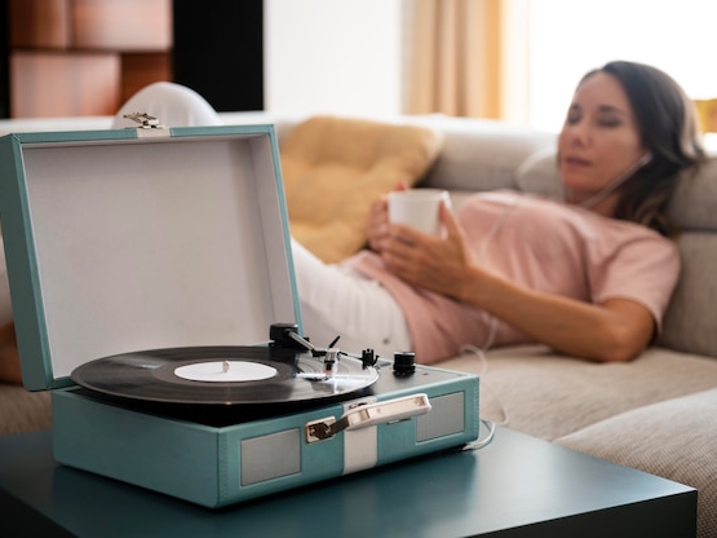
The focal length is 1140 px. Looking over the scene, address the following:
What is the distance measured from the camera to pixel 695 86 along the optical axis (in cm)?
367

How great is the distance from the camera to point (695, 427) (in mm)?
1442

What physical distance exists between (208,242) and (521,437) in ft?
1.37

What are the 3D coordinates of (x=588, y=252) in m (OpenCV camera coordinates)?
(0.42, -0.03, 2.06)

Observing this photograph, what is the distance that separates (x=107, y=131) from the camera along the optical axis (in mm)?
1134

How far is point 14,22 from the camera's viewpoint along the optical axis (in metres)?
4.60

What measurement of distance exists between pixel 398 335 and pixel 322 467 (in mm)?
929

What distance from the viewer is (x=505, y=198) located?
2192mm

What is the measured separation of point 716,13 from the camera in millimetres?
3603

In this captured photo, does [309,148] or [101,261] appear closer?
[101,261]

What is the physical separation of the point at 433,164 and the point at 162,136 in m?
1.45

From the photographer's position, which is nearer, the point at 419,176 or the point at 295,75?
the point at 419,176

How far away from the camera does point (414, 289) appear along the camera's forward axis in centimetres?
202

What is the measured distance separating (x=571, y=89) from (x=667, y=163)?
2042 mm

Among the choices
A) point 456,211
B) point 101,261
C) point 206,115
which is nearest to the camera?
point 101,261

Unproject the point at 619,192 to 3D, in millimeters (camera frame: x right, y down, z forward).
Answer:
(483, -142, 2106)

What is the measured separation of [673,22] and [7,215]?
10.00 ft

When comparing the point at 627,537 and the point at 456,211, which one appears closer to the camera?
the point at 627,537

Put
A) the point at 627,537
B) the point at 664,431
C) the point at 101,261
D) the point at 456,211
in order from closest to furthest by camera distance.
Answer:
the point at 627,537, the point at 101,261, the point at 664,431, the point at 456,211

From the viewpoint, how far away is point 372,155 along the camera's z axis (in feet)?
8.41

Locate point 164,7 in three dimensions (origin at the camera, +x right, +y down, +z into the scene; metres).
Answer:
(-0.83, -1.12, 4.87)

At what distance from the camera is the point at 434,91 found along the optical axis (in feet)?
14.9

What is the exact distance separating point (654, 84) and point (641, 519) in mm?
1234
